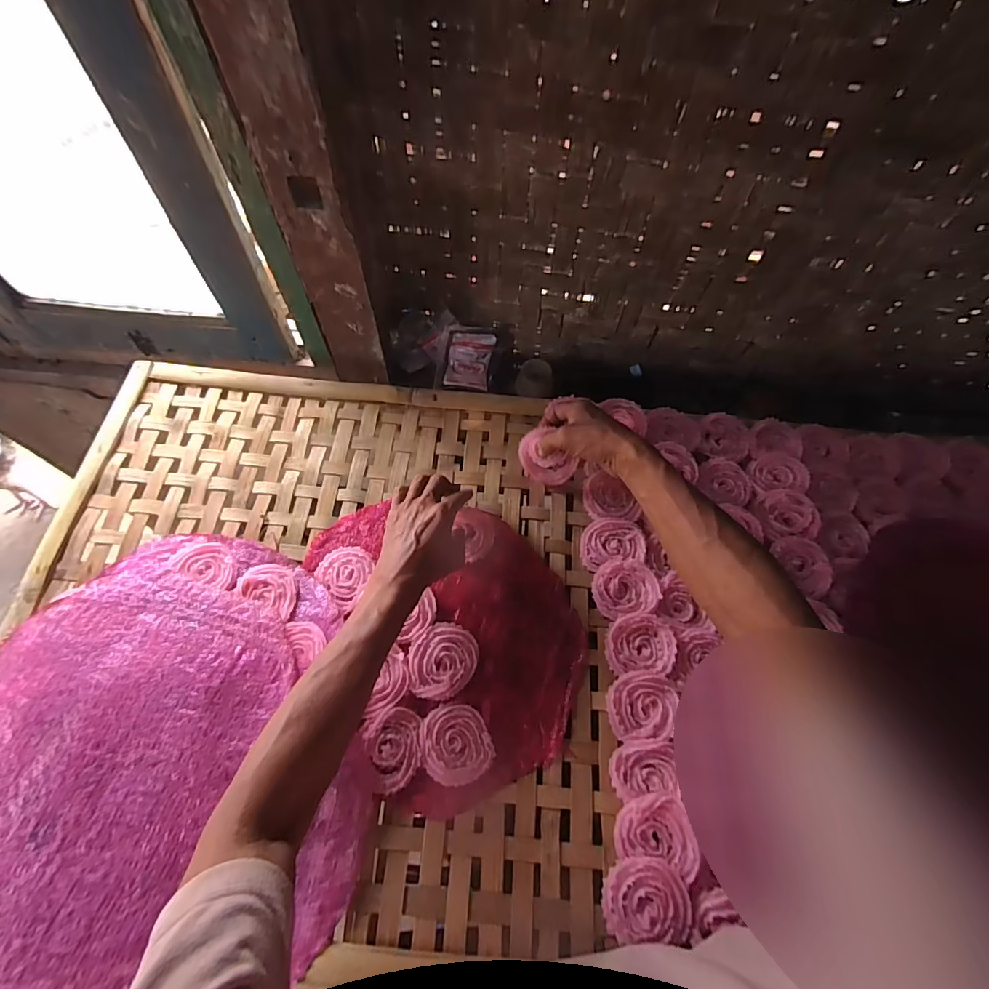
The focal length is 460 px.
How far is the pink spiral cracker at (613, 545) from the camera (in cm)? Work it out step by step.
Opposite edges: (580, 545), (646, 545)
Real size ≈ 8.1 cm
Size in the image = 646 − 580 = 66 px
Depth = focal length × real size ÷ size in the image = 460 × 8.1 ÷ 66 = 56.5 cm
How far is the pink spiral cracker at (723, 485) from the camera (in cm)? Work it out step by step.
Opposite edges: (695, 484), (751, 484)
Real size ≈ 7.3 cm
Size in the image = 751 − 695 = 56 px
Depth = focal length × real size ÷ size in the image = 460 × 7.3 ÷ 56 = 60.0 cm
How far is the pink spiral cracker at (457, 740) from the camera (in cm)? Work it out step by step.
Opposite edges: (457, 704), (457, 787)
Real size ≈ 8.4 cm
Size in the image = 787 − 704 = 83 px
Depth = focal length × real size ÷ size in the image = 460 × 8.4 ÷ 83 = 46.6 cm
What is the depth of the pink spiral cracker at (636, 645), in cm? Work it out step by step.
Opposite edges: (605, 645), (677, 645)
Real size ≈ 7.9 cm
Size in the image = 677 − 605 = 72 px
Depth = focal length × real size ÷ size in the image = 460 × 7.9 ÷ 72 = 50.5 cm
